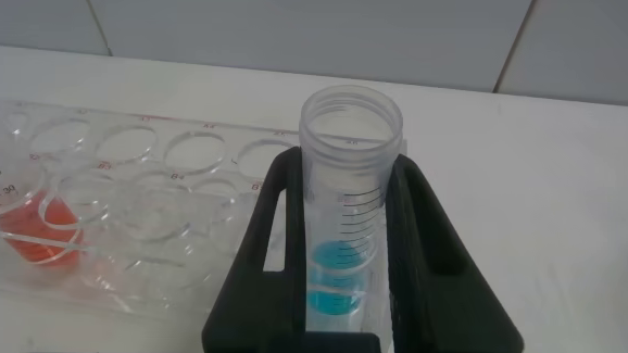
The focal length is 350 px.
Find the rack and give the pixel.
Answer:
(132, 151)

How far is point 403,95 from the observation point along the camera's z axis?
0.33 metres

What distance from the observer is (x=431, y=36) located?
30.9 centimetres

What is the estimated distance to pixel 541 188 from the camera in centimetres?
25.0

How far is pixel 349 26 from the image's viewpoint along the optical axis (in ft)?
1.03

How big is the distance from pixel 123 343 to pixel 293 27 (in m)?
0.28

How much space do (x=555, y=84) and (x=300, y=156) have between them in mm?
312

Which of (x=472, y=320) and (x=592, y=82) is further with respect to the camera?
(x=592, y=82)

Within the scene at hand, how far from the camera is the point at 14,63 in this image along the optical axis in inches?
14.57

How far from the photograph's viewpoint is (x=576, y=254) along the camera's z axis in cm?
21.2

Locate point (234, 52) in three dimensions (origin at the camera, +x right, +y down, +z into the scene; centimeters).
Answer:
(-8.0, -12.4, 35.2)

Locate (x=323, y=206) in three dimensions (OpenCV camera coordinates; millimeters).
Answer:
(3, 10, 119)

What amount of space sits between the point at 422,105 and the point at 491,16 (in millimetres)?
89

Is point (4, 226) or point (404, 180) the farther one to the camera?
point (4, 226)

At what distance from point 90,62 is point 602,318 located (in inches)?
18.64

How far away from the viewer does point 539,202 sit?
0.790ft

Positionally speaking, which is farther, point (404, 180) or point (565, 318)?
point (565, 318)

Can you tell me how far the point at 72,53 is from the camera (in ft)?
1.24
